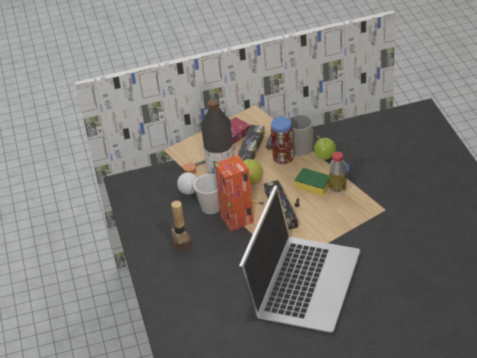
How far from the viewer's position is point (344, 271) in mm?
2889

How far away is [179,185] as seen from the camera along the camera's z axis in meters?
3.159

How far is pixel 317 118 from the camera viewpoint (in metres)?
3.841

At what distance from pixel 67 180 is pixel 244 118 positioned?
1.292 m

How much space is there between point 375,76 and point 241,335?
1.380 m

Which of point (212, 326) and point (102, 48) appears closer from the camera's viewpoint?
point (212, 326)

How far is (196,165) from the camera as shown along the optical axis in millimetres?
3284

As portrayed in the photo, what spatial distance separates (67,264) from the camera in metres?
4.100

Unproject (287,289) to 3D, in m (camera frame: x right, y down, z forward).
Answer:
(0.133, 0.300, 2.854)

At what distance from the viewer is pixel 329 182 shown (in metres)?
3.154

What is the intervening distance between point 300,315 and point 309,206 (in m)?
0.437

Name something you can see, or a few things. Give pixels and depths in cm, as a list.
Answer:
- box (251, 142): 330.1 cm
- ball (186, 183): 314.9 cm

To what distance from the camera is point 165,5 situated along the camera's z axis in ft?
17.947

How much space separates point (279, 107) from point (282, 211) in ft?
2.935

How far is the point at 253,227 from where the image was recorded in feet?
10.056

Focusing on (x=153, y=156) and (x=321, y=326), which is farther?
(x=153, y=156)

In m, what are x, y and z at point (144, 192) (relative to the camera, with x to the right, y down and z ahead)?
(-0.288, 0.040, 3.220)

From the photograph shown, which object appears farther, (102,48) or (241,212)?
(102,48)
